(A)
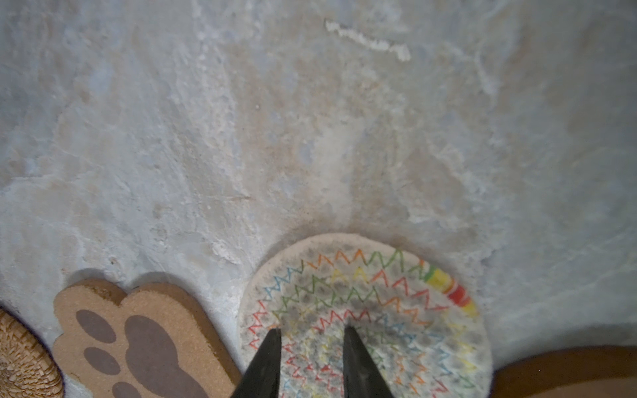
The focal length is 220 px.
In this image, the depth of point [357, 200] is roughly 0.085 meters.
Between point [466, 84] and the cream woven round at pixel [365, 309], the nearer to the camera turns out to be point [466, 84].
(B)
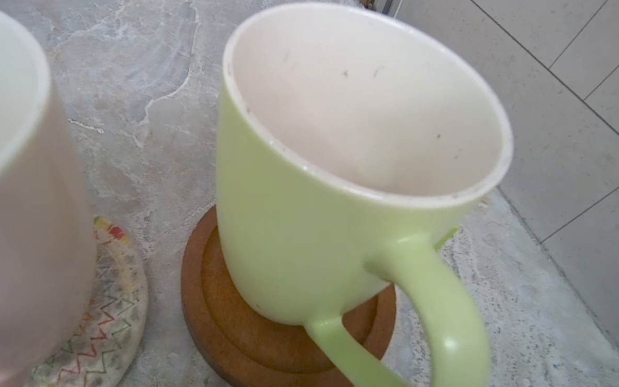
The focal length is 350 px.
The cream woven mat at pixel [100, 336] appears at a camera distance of 0.140 meters.
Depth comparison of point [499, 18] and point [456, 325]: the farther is point [499, 18].
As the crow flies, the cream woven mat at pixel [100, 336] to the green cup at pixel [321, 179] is 0.128 meters.
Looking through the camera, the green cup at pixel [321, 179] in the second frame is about 0.076 meters away.
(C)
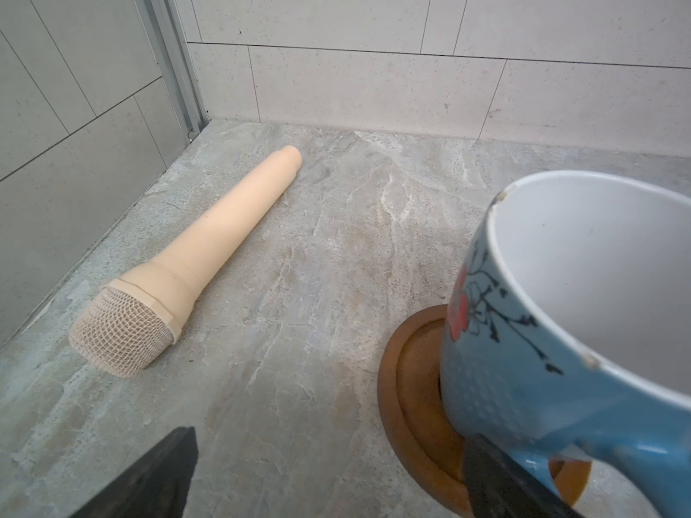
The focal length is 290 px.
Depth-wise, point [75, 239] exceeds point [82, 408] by 0.121 meters.
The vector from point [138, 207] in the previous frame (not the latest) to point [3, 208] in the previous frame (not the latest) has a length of 0.129 meters.
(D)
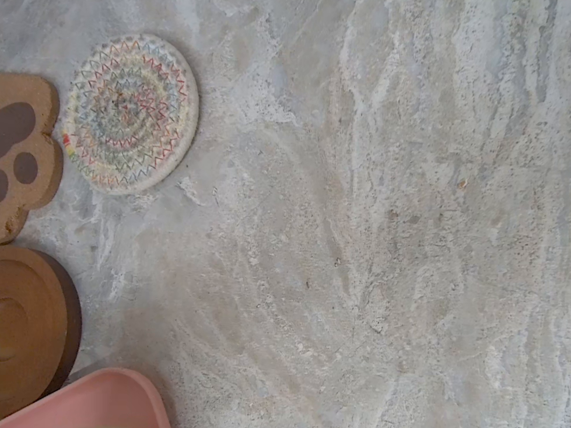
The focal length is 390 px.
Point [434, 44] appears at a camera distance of 0.250 meters.
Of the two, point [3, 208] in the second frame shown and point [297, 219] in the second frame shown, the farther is point [297, 219] in the second frame shown.
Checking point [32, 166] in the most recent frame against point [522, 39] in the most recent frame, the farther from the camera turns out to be point [32, 166] in the most recent frame.
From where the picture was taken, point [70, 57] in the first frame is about 0.090 meters away.
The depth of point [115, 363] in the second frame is 0.135 meters.
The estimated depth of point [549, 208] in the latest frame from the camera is 0.203 meters.
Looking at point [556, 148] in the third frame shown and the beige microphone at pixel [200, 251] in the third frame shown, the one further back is point [556, 148] in the third frame shown.
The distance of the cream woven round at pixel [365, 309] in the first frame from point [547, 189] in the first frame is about 0.072 meters.
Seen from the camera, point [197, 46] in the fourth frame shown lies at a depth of 0.312 meters.
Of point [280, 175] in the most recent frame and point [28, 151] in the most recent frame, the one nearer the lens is point [280, 175] in the most recent frame.
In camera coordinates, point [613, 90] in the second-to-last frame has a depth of 0.359 meters.
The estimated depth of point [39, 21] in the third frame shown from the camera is 0.241 meters.
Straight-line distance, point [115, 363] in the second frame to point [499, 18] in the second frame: 0.384 meters.
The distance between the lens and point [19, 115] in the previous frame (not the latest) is 0.230 meters.
